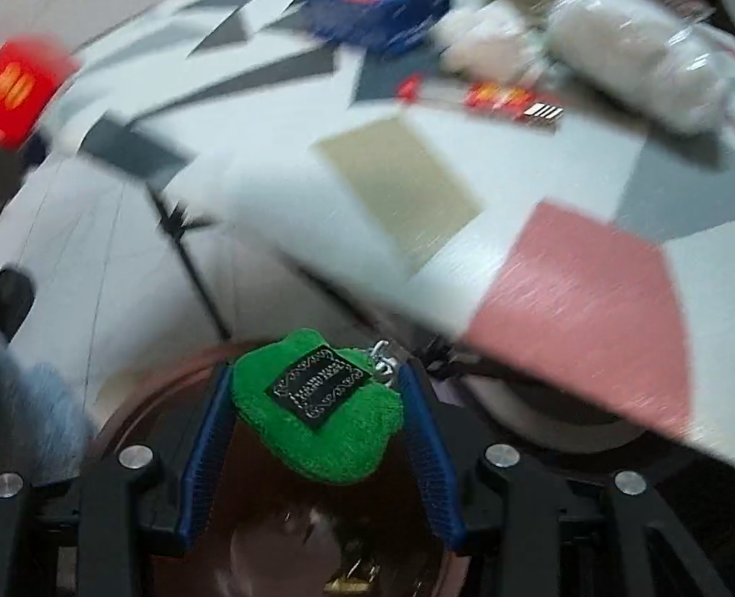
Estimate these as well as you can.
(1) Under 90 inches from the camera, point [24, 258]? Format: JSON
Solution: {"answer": true}
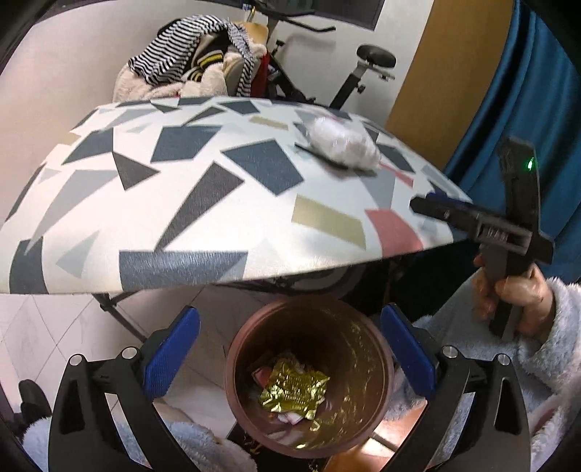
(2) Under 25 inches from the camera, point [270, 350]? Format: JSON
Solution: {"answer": true}
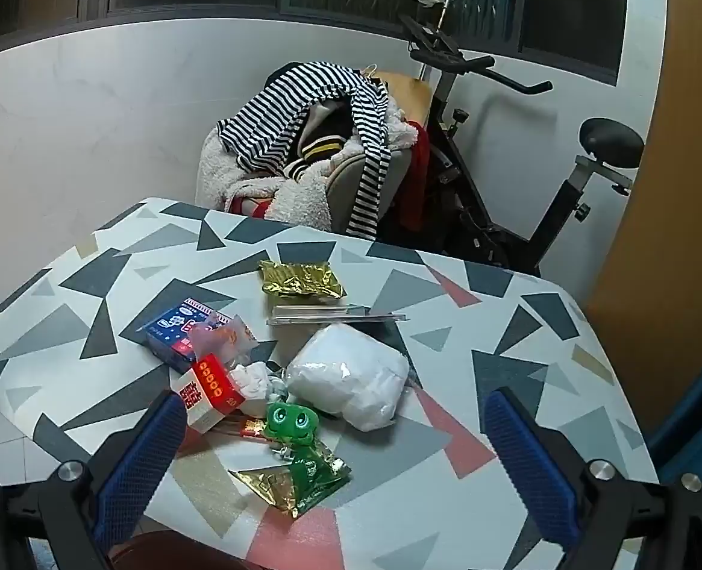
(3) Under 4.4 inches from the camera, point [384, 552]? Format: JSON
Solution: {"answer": false}
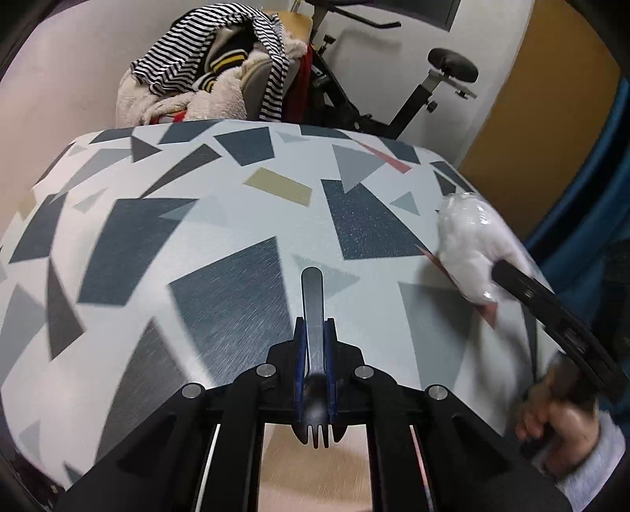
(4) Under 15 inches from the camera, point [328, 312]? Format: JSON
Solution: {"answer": true}
